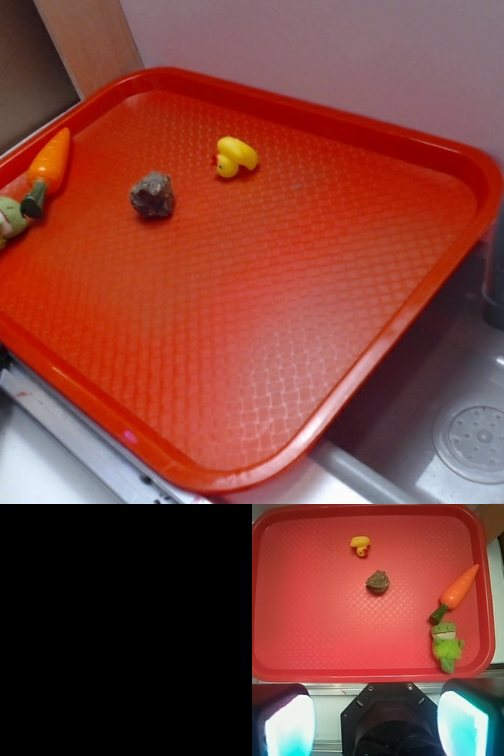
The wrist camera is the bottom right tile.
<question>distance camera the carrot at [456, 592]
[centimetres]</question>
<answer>28.1</answer>
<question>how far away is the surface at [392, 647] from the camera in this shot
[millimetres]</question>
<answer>290</answer>
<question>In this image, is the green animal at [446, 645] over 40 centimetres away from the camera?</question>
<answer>no</answer>
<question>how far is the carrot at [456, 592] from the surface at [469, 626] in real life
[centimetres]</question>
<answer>6.3</answer>
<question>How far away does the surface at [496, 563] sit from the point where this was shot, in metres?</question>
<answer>0.313</answer>
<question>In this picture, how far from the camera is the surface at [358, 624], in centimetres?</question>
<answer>29.2</answer>
